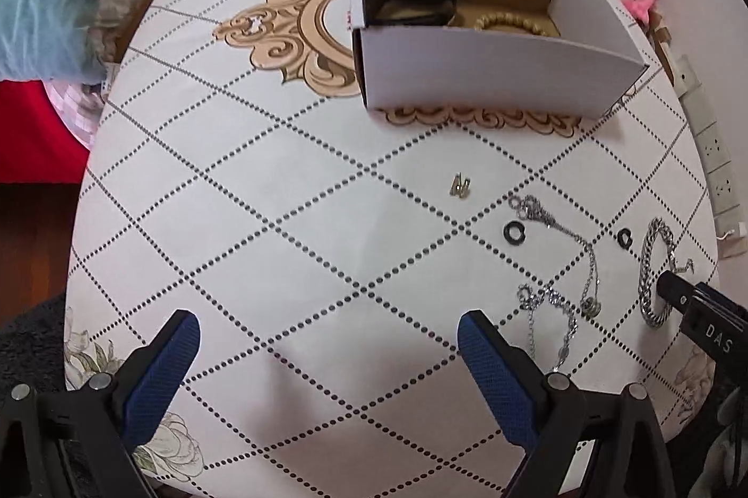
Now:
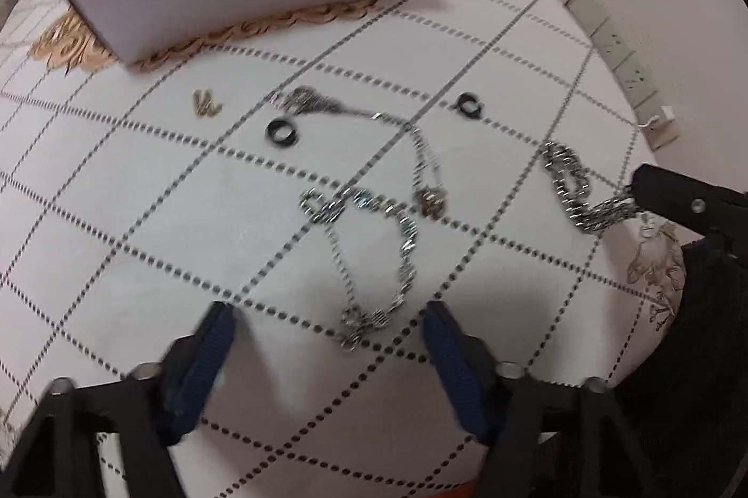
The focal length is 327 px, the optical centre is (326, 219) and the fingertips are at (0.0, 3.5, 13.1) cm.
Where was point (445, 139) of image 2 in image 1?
[607, 262]
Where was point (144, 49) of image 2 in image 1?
[398, 103]
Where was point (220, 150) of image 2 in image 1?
[467, 233]
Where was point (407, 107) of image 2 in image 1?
[591, 231]
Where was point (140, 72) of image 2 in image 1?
[386, 122]
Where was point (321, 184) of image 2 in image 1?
[532, 280]
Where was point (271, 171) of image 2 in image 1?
[502, 261]
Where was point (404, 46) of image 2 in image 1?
[595, 175]
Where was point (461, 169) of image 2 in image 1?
[610, 287]
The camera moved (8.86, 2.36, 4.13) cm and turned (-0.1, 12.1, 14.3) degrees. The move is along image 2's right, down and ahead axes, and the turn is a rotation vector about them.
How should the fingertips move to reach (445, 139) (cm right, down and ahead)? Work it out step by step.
In image 1: (607, 262)
Lens distortion: significant, but it mostly cancels in the depth
Without the rotation = (607, 262) rotated by (0.1, -12.1, -14.3) degrees = (506, 202)
Disparity in y = 202 - 139 = 63 px
Pixels from centre = 202 - 219 = -17 px
Depth = (focal length × move down - pixels from centre × move ahead) / disparity = (327 × 2.36 - (-17) × 4.13) / 63 = (771.72 - (-70.21)) / 63 = 841.93 / 63 = 13.4 cm
Right of the camera ≈ 5.2 cm
Down from the camera ≈ -3.5 cm
Offset = (right, down, depth) - fingertips = (5.2, -3.5, 13.4) - (0.0, 3.5, 13.1) = (5.2, -7.0, 0.3) cm
Is that point where the fingertips would close? no
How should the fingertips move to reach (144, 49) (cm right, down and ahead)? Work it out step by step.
In image 1: (398, 103)
Lens distortion: too large to triangulate
Estimated depth ≈ 14.7 cm
Right of the camera ≈ -10.4 cm
Down from the camera ≈ -9.8 cm
Offset = (right, down, depth) - fingertips = (-10.4, -9.8, 14.7) - (0.0, 3.5, 13.1) = (-10.4, -13.3, 1.6) cm
Is that point where the fingertips would close? no
